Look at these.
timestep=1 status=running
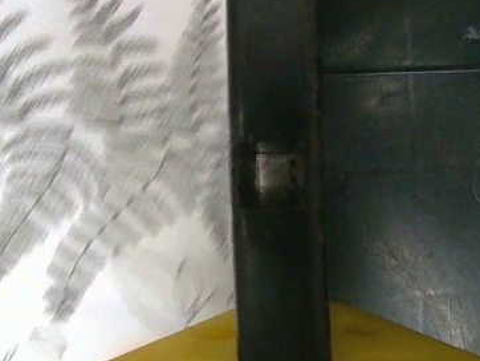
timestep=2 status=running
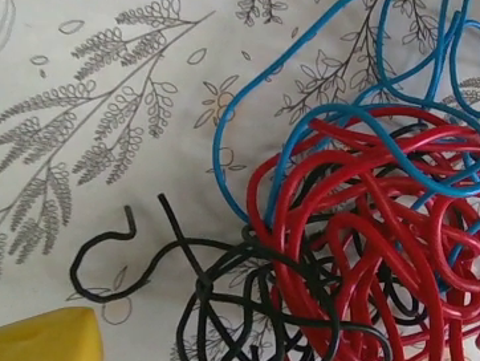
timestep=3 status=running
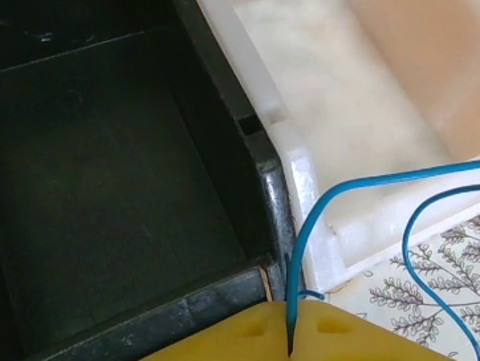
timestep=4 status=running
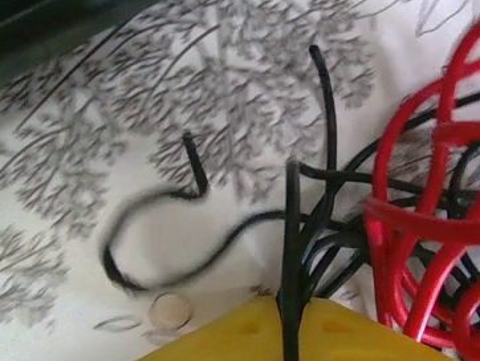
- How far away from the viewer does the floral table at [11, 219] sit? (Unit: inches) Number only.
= 3.8
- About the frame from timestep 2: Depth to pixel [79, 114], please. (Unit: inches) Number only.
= 5.9
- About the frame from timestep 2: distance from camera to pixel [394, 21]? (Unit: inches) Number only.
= 6.2
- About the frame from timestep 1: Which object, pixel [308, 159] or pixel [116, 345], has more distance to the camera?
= pixel [116, 345]
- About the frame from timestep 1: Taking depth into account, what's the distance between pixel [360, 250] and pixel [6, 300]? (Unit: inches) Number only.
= 3.6
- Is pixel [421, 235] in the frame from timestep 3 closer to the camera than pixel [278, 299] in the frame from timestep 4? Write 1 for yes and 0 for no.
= 0
